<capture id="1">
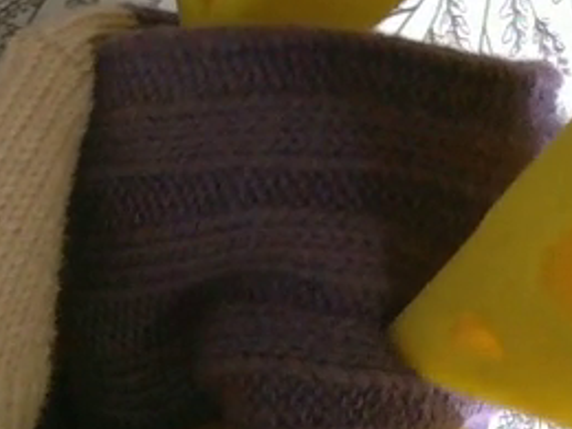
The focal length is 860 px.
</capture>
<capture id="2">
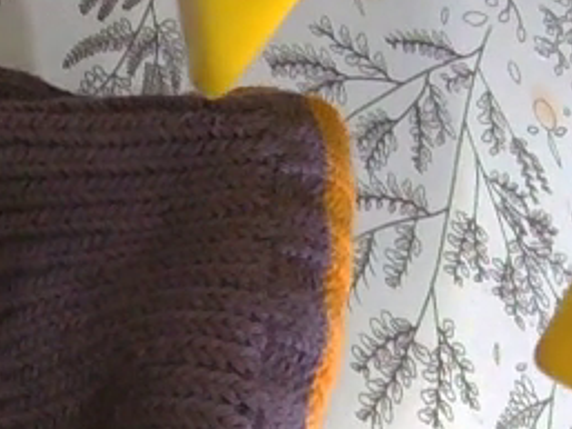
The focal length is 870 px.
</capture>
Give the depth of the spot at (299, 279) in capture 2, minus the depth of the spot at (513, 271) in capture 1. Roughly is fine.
33 millimeters
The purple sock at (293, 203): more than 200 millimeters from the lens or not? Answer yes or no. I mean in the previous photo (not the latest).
no
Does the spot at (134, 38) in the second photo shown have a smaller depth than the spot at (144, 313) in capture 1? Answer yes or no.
no
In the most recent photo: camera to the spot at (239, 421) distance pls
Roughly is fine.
84 millimeters
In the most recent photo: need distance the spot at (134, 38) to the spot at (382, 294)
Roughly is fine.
67 millimeters
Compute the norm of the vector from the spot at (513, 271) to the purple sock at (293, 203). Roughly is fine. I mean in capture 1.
21 millimeters
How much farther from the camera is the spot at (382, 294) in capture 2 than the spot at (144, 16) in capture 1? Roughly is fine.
78 millimeters
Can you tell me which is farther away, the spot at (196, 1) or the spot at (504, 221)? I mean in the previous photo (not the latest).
the spot at (196, 1)
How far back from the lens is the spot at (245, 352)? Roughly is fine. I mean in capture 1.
74 millimeters
